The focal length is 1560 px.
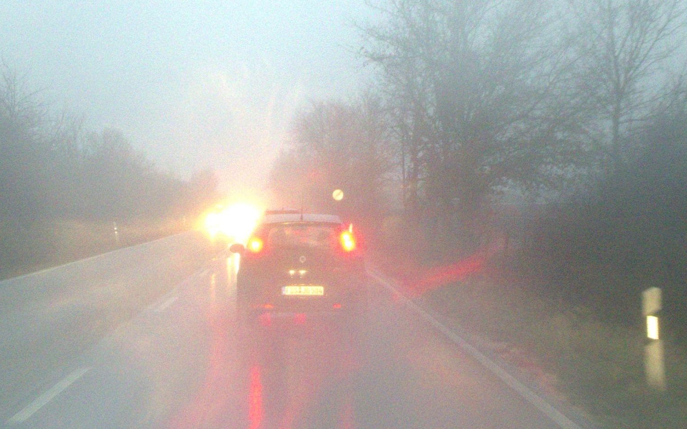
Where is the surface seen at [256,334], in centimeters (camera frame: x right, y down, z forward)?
(-104, 142, 1859)

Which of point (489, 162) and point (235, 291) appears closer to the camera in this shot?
point (235, 291)

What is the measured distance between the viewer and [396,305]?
18.5 metres

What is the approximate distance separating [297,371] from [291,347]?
0.29 m

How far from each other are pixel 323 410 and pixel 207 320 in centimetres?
180

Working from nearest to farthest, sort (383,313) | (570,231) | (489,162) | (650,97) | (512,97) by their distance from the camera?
(383,313) < (570,231) < (650,97) < (512,97) < (489,162)

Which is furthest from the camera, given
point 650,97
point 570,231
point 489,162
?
point 489,162

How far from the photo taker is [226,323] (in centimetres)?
1845

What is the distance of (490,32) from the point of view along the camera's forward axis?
4755 cm

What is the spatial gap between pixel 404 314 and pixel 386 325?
26cm

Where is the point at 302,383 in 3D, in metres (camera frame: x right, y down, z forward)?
(-0.49, 2.00, 18.56)

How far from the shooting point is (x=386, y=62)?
48778 millimetres

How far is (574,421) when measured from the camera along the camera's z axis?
11173 mm

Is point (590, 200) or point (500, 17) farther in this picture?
point (500, 17)

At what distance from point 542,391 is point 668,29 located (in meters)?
21.9

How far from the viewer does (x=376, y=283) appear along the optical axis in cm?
1863

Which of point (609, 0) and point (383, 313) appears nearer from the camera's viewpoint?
point (383, 313)

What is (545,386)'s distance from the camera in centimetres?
1331

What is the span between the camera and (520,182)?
1735 inches

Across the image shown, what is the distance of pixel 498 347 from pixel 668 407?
5309 millimetres

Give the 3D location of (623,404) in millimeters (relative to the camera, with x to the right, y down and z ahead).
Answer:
(2171, 1464, 12116)

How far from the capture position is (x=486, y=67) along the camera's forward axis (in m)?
47.0

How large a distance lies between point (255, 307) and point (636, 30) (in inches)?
708
